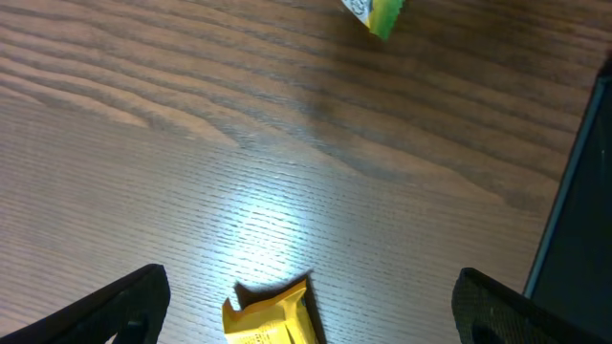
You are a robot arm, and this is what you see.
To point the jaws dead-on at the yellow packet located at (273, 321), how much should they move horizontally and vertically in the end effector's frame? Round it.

2 cm to the left and 9 cm down.

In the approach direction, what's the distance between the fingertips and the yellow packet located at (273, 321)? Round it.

Roughly 6 cm.

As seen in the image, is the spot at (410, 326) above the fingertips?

Nope.

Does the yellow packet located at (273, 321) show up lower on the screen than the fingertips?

Yep.

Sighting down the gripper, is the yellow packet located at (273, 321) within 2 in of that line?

Nope.

